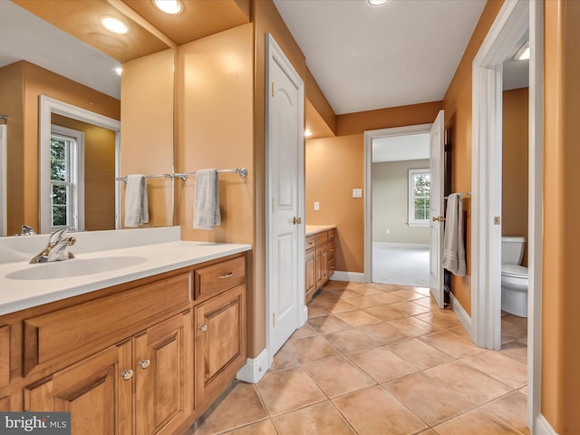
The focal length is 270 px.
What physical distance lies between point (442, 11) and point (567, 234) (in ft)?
5.68

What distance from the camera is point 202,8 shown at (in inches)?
57.7

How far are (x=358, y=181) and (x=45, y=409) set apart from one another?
3.61m

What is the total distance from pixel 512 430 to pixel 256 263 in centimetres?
144

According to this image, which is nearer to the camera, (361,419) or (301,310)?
(361,419)

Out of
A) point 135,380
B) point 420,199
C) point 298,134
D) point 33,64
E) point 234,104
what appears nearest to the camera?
point 135,380

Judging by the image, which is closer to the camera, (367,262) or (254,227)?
(254,227)

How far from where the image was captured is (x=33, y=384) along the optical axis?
657mm

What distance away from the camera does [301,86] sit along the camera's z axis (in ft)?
7.50

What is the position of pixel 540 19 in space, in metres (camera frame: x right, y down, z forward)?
(1.08, -0.85, 1.16)

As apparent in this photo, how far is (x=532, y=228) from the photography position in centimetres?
119

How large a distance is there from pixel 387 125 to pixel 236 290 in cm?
314

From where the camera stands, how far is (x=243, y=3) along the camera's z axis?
4.85ft

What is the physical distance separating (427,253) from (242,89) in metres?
6.41

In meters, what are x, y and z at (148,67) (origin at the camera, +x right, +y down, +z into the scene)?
(-0.89, -0.94, 1.68)

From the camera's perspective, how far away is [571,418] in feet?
3.32

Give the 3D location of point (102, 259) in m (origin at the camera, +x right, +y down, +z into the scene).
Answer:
(-0.85, 0.19, 1.22)

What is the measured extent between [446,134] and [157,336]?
331cm

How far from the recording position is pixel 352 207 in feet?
12.5

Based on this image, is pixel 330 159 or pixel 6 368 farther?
pixel 330 159

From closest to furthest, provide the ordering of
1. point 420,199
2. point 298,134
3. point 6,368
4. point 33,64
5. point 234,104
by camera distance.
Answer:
point 6,368, point 33,64, point 234,104, point 298,134, point 420,199

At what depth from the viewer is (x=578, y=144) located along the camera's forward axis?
100 centimetres

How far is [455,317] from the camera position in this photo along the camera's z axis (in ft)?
8.36
